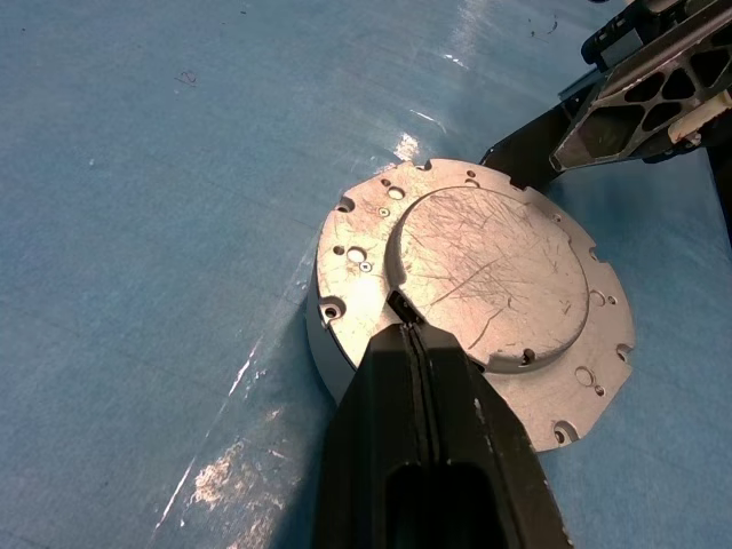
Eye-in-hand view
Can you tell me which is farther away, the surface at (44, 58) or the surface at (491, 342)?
The surface at (44, 58)

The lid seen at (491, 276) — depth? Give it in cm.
11.5 cm

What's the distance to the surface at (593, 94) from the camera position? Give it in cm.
13.3 cm

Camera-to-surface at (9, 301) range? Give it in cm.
12.6 cm

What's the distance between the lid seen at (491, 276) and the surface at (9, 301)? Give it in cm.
13.3 cm

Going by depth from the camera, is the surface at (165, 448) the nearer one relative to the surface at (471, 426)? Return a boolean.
False

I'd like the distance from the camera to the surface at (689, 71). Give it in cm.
12.3 cm

